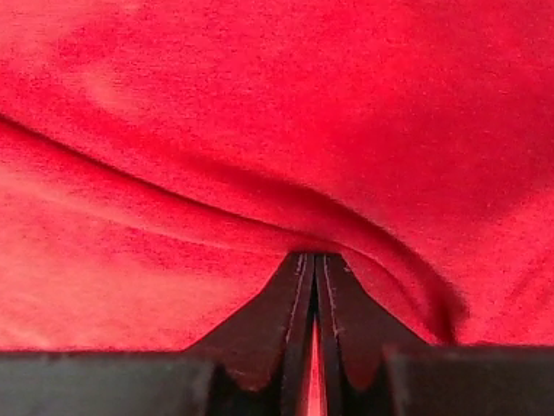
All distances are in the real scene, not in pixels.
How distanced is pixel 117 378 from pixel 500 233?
126 mm

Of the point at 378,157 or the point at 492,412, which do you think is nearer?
the point at 492,412

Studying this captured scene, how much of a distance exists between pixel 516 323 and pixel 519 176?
0.053 metres

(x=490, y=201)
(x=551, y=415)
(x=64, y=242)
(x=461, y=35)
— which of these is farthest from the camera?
(x=64, y=242)

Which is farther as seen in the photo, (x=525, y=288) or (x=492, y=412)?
(x=525, y=288)

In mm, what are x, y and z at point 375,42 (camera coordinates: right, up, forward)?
(21, 34, 117)

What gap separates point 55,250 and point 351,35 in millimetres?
101

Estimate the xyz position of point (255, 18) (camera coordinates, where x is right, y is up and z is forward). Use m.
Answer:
(-0.004, 0.039, 0.115)

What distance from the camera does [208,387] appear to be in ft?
0.133

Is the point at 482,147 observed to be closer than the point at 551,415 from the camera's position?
No

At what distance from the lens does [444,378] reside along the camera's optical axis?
3.5cm

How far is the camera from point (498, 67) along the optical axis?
11.8cm

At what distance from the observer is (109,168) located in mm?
140

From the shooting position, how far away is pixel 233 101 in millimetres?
123

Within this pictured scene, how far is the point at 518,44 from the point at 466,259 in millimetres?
59

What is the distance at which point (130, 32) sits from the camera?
0.118 metres

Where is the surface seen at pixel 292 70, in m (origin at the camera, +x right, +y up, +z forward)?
(0.004, 0.029, 0.120)

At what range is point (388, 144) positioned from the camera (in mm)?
131

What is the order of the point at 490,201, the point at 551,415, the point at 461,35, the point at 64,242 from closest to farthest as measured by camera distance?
1. the point at 551,415
2. the point at 461,35
3. the point at 490,201
4. the point at 64,242

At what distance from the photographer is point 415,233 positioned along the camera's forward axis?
14.5 cm

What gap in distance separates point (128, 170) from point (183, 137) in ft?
0.059

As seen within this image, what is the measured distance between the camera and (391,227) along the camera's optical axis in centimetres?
14.5

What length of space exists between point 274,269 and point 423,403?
8.5 centimetres
